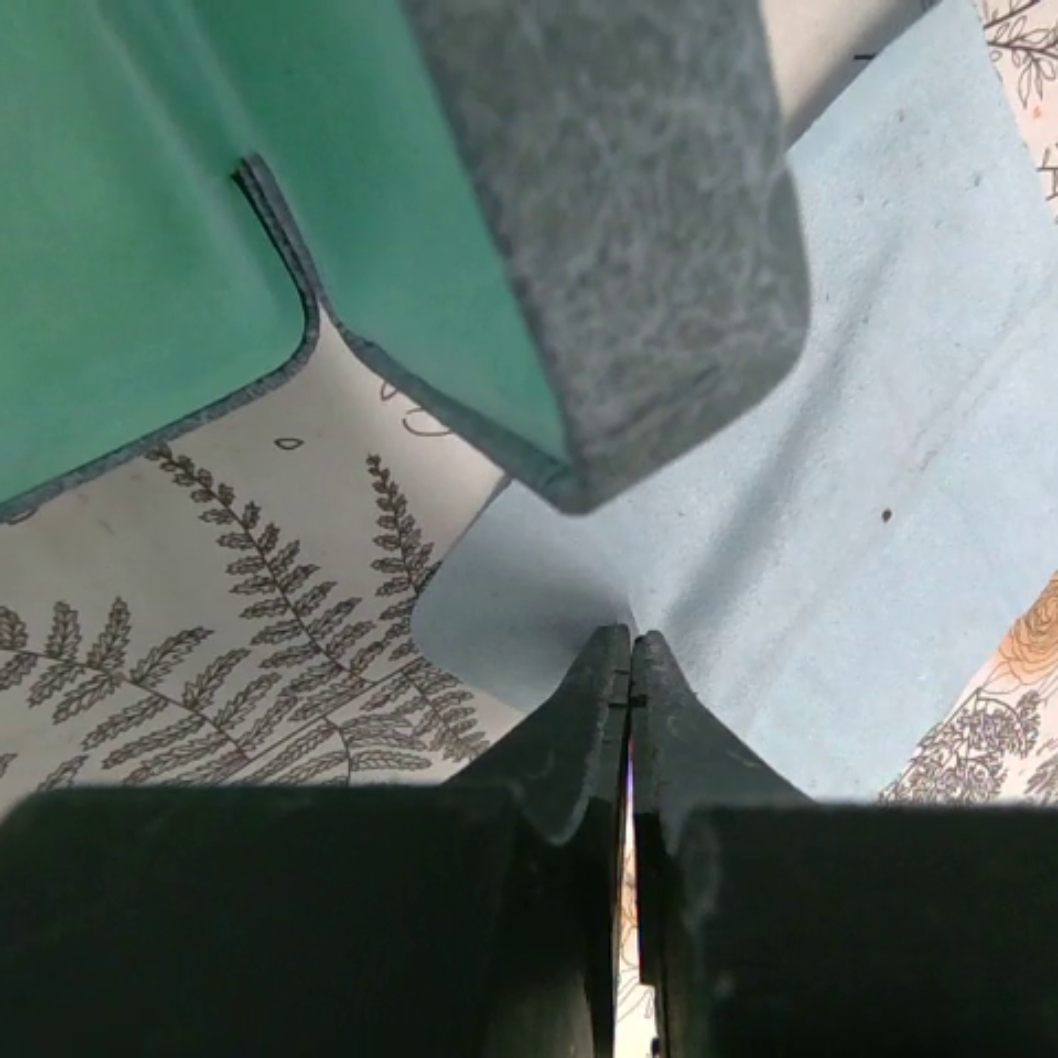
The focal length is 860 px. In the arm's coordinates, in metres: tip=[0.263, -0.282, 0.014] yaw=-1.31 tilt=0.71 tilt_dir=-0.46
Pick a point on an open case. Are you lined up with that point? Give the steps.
Open case: at (613, 221)
Spot straight below the gripper: (616, 639)
Offset right in the picture ≈ -0.047 m
Offset up in the picture ≈ 0.069 m
Picture right, in the arm's axes = (cos(yaw), sin(yaw)) = (cos(-1.31), sin(-1.31)) = (0.258, -0.966)
Picture up, in the arm's axes = (-sin(yaw), cos(yaw)) = (0.966, 0.258)
Move = offset right × picture right + offset up × picture up = -0.047 × (0.258, -0.966) + 0.069 × (0.966, 0.258) = (0.055, 0.063) m
Goal = tip + move = (0.263, -0.282) + (0.055, 0.063) = (0.318, -0.219) m
Distance to move = √(0.055² + 0.063²) = 0.084 m
Lined up (within 0.02 m)? 0.084 ≥ 0.02, so no
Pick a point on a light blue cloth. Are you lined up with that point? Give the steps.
Light blue cloth: at (900, 441)
Spot straight below the gripper: (616, 639)
Offset right in the picture ≈ 0.063 m
Offset up in the picture ≈ 0.029 m
Picture right, in the arm's axes = (cos(yaw), sin(yaw)) = (cos(-1.31), sin(-1.31)) = (0.258, -0.966)
Picture up, in the arm's axes = (-sin(yaw), cos(yaw)) = (0.966, 0.258)
Move = offset right × picture right + offset up × picture up = 0.063 × (0.258, -0.966) + 0.029 × (0.966, 0.258) = (0.044, -0.053) m
Goal = tip + move = (0.263, -0.282) + (0.044, -0.053) = (0.307, -0.335) m
Distance to move = √(0.044² + (-0.053)²) = 0.069 m
Lined up (within 0.02 m)? 0.069 ≥ 0.02, so no
